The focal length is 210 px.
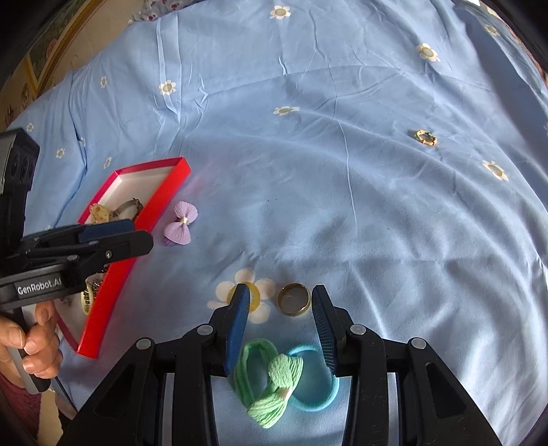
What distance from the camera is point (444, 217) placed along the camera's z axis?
0.132m

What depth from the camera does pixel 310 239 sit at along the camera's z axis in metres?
0.163

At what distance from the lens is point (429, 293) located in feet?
0.358

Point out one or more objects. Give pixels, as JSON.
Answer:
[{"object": "blue tie", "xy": [318, 388]}, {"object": "green bow hair tie", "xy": [274, 384]}]

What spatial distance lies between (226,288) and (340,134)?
21.0 cm

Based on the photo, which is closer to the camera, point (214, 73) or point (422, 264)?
point (422, 264)

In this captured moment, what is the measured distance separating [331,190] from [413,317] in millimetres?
125

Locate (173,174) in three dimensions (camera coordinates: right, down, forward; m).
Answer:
(-0.140, -0.081, 0.249)

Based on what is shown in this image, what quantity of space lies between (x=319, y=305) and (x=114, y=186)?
43.7 centimetres

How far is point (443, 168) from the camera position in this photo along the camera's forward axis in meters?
0.152

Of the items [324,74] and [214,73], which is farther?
[214,73]

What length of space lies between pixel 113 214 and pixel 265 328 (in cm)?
28.0

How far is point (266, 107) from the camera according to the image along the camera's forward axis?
1.111 ft

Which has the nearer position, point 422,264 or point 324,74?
point 422,264

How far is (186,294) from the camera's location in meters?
0.158

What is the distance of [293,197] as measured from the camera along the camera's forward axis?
0.631ft

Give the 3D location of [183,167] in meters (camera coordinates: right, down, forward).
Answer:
(-0.133, -0.096, 0.264)

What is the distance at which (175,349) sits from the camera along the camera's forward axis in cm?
6.8
